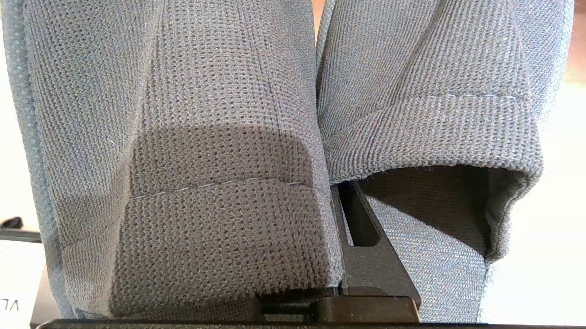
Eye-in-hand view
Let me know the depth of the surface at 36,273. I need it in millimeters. 338 mm or so.
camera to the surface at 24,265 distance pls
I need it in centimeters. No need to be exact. 34 cm from the camera.
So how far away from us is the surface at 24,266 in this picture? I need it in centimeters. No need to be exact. It's roughly 34 cm from the lens.
